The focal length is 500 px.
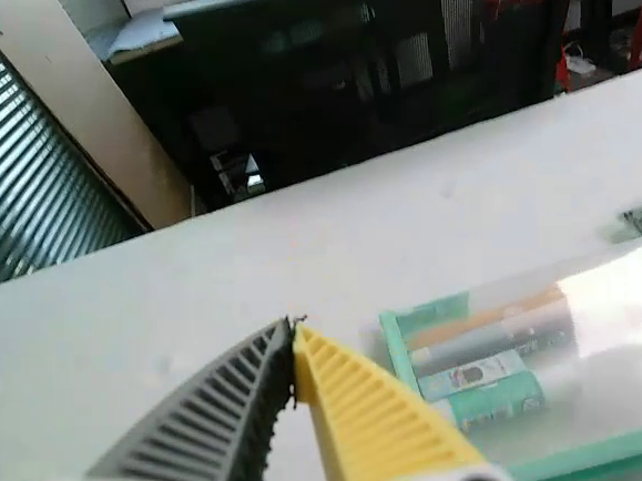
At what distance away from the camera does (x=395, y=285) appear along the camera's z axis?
0.39 meters

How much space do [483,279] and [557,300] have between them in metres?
0.05

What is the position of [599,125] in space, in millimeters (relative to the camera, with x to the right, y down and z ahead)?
(261, -108, 469)

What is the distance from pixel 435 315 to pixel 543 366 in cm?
7.8

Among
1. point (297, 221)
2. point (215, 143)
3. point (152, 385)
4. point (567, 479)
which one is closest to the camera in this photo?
point (567, 479)

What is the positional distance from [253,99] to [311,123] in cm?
8.4

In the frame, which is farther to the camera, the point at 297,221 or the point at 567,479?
the point at 297,221

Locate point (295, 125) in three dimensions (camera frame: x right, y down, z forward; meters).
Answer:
(-0.034, -0.153, 0.662)

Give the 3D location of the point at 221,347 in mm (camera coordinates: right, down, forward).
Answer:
(-78, 83, 394)

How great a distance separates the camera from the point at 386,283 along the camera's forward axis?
0.39 metres

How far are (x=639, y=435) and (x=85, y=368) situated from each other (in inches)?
15.39

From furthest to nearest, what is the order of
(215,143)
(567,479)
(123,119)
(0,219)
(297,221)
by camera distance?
1. (215,143)
2. (123,119)
3. (0,219)
4. (297,221)
5. (567,479)

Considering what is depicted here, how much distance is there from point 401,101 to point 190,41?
10.58 inches

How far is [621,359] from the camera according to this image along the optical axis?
29.1cm

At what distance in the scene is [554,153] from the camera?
0.46 m

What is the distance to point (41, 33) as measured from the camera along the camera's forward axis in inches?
39.00

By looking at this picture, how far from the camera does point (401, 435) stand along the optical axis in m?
0.09

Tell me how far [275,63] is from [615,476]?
489 millimetres

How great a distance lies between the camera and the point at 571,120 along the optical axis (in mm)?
489

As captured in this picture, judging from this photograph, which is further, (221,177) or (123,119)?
(221,177)

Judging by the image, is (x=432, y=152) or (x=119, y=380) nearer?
(x=119, y=380)

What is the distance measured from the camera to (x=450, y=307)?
0.36 metres

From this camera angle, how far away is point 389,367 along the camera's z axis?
33.3 centimetres
